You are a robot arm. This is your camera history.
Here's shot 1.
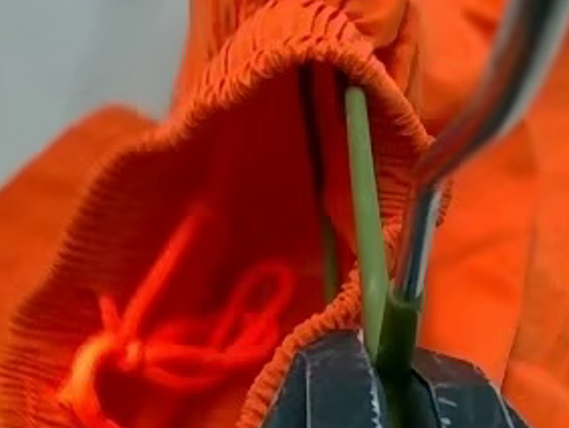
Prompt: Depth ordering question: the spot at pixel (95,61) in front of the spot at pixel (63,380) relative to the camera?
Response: No

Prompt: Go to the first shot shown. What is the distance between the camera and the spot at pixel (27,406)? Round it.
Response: 16 cm

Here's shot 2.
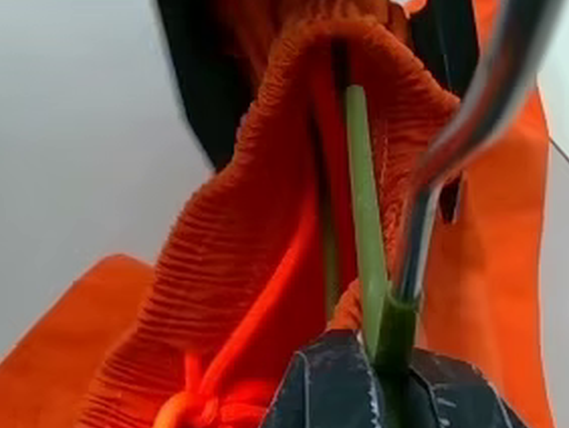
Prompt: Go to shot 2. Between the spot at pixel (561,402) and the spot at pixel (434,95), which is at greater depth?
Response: The spot at pixel (561,402)

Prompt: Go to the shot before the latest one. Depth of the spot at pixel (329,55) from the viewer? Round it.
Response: 13 cm

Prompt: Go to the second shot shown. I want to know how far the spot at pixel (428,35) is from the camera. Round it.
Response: 20 cm

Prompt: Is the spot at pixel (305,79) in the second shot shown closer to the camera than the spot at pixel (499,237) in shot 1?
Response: Yes

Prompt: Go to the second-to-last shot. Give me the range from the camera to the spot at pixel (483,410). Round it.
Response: 7 cm

